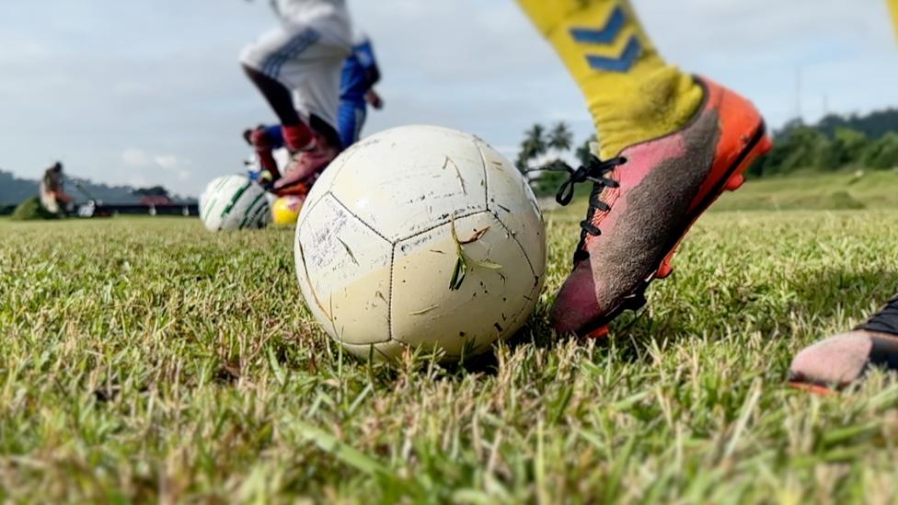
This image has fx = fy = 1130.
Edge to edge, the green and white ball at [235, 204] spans 22 cm.
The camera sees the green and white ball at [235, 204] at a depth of 344 cm.
